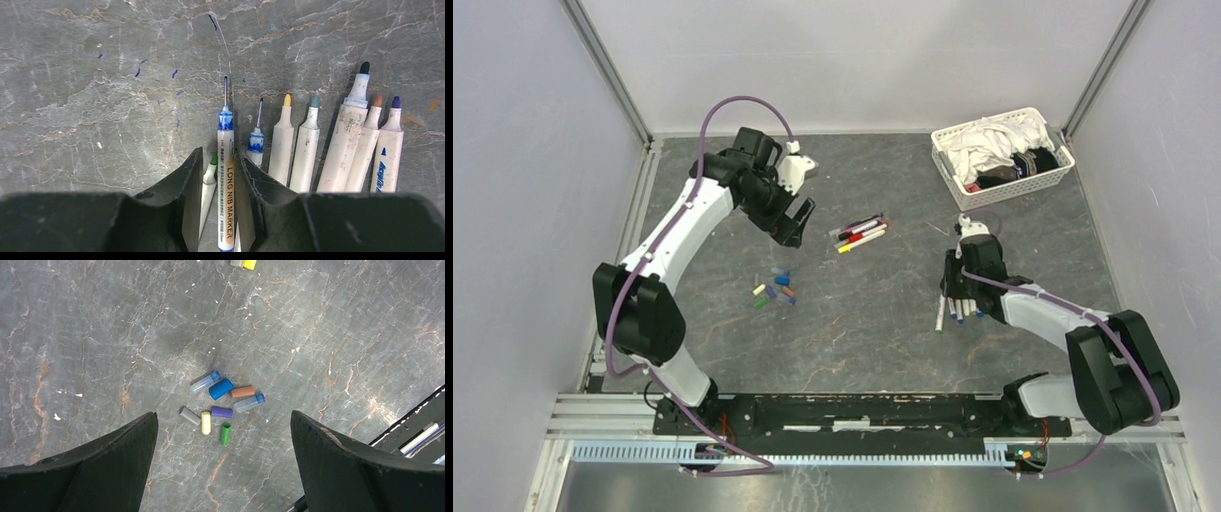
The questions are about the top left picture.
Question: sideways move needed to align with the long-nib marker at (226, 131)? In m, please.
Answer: right 0.005

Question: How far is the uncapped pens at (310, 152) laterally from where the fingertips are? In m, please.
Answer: right 0.057

